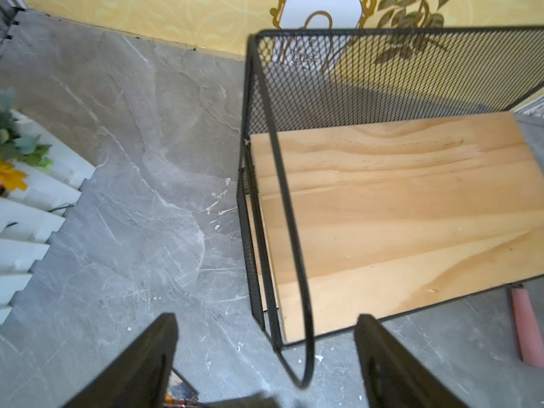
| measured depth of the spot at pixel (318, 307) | 6.6 inches |
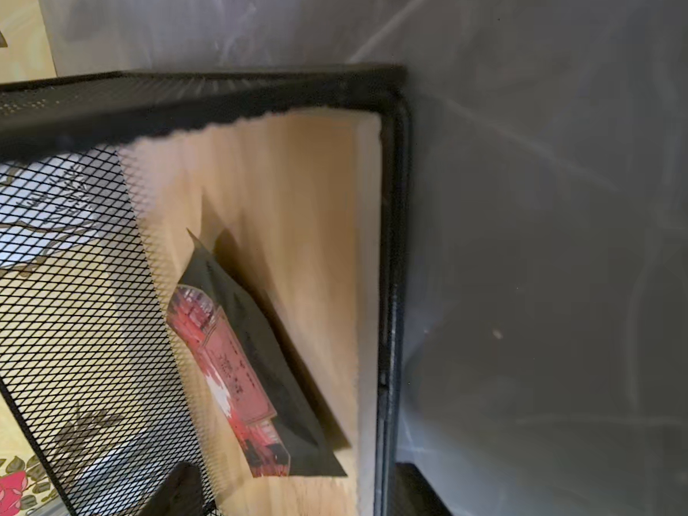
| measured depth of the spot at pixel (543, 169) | 2.6 inches |
